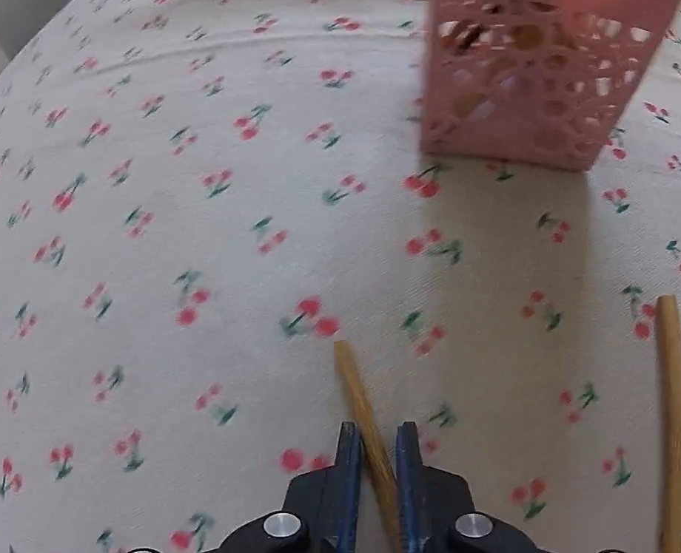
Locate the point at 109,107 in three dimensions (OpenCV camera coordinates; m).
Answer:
(-0.116, -0.087, 0.198)

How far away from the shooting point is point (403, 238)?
0.150 meters

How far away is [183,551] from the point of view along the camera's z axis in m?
0.112

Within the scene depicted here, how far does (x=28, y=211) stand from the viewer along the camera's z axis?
0.576 ft

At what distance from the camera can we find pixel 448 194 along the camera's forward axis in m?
0.156

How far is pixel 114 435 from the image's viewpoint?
0.129m

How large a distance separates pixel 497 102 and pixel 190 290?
4.65 inches

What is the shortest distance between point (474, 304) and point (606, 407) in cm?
5.4

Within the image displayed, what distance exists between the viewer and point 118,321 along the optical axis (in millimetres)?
146

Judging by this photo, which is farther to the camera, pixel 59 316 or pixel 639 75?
pixel 59 316

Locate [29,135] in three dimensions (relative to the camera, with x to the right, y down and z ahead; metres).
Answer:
(-0.172, -0.082, 0.201)

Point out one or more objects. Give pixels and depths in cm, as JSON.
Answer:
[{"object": "pink holder", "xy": [545, 66], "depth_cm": 11.6}]

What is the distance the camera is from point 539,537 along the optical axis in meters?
0.105

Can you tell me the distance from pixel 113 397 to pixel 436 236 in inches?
4.72

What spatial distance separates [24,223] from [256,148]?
11.5cm

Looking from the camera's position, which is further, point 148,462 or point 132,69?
point 132,69

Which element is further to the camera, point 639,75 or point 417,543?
point 639,75

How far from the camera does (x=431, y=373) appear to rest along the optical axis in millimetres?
129
